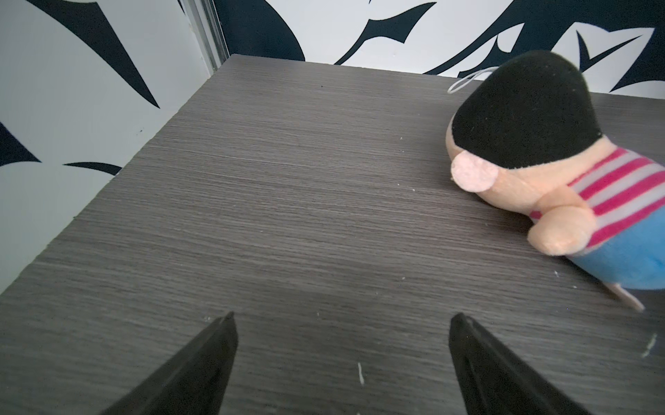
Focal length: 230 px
Q1. Do I correct left or right to get aligned with the striped doll seen at (540,162)?
A1. In the photo, the striped doll seen at (540,162) is found to the right of the gripper.

Q2. Going 1.6 inches along the direction the fingers point: short of the striped doll seen at (540,162) still?
A2. Yep.

Q3. Homework: in the wrist camera image, how far above or below the gripper axis is the striped doll seen at (540,162)? I need it in inches.
A3. In the tool frame, the up-or-down offset from the tool line to the striped doll seen at (540,162) is 1.6 inches up.

